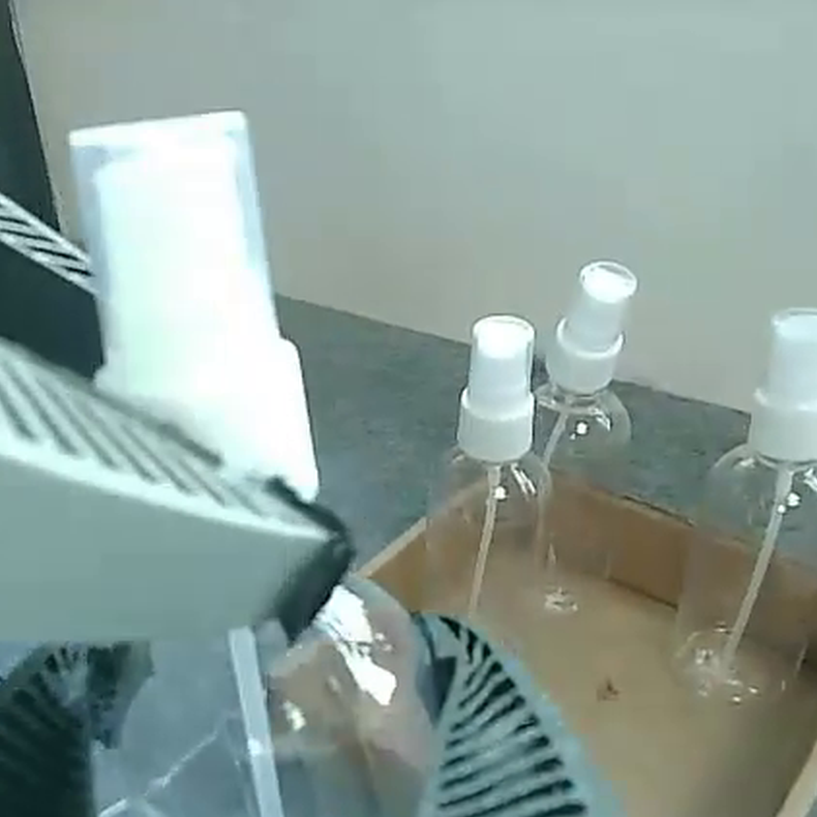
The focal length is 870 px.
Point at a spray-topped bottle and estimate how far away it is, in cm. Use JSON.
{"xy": [490, 494], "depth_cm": 28.3}
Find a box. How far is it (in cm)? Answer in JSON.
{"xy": [715, 783], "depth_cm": 28.4}
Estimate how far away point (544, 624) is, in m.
0.349
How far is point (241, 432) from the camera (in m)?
0.099
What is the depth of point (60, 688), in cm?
10.1
